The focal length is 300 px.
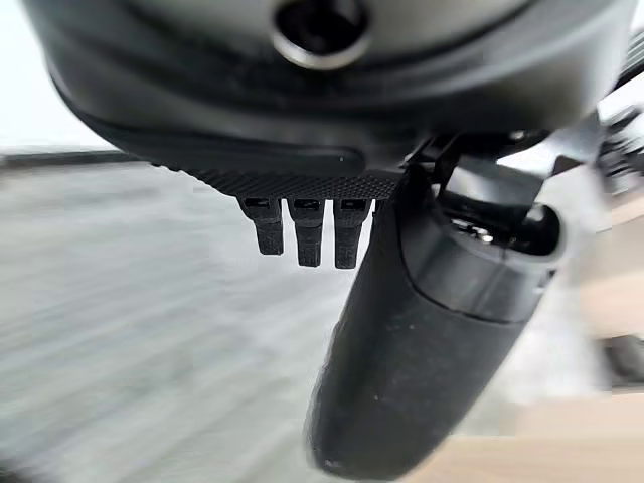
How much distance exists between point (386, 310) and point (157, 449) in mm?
596

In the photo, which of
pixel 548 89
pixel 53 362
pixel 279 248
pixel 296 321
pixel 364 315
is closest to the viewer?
pixel 548 89

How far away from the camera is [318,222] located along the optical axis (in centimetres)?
14.5

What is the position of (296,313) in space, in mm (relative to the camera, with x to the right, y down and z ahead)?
(-97, 144, 728)

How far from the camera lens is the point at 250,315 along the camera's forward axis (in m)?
0.658

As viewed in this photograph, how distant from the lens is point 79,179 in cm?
55.8

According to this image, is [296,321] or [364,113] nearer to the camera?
[364,113]

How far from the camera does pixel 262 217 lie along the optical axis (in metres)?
0.136

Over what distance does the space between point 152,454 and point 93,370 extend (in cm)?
16.0

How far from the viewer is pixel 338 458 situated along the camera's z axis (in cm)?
8.8

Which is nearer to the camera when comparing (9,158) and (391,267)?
(391,267)

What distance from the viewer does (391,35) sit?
0.041m

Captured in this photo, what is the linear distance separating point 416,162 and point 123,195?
69.1 cm

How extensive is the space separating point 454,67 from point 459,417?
7.3 cm

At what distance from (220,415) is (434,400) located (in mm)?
600

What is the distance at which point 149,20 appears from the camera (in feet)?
0.126

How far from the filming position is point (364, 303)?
7.1 centimetres

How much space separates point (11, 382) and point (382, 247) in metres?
0.604

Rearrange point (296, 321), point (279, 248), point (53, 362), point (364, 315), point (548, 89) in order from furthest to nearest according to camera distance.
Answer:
point (296, 321) → point (53, 362) → point (279, 248) → point (364, 315) → point (548, 89)

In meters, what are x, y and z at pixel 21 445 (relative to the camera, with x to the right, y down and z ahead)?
(-0.422, 0.257, 0.396)

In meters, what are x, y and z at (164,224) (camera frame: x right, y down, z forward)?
(-0.350, -0.057, 0.621)

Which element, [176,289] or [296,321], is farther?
[296,321]

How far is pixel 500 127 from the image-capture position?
4.9cm
